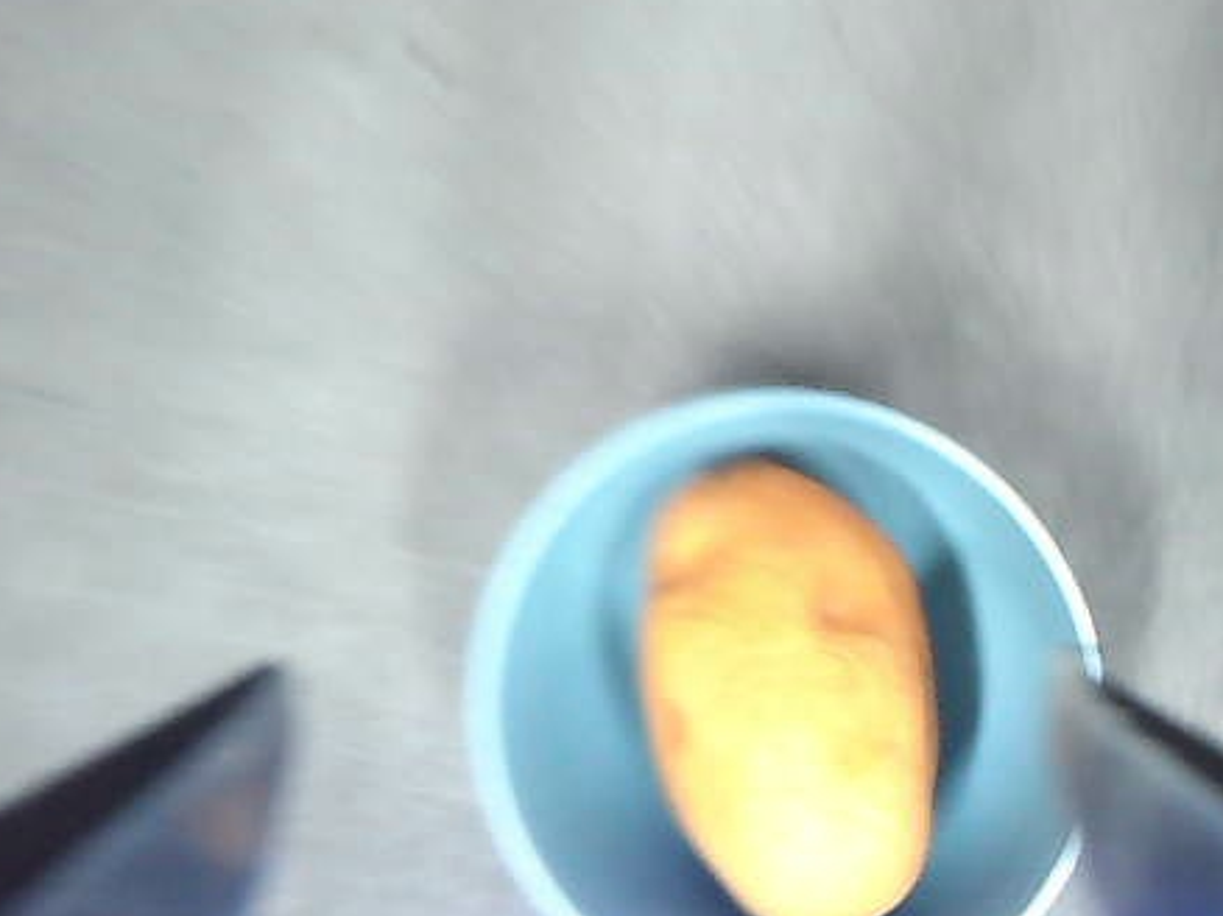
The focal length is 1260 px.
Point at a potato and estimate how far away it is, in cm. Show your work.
Position in the image: (791, 696)
Edge pixels: (643, 699), (936, 699)
Apparent span = 936 - 643 = 293 px
Real span ≈ 5.9 cm
Distance = focal length · real span / apparent span = 1260 · 5.9 / 293 = 25.4 cm
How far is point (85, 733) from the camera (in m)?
0.317
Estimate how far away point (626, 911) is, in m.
0.253
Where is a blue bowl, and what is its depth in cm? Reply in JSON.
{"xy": [571, 819], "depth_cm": 26.0}
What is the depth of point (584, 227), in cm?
30.9
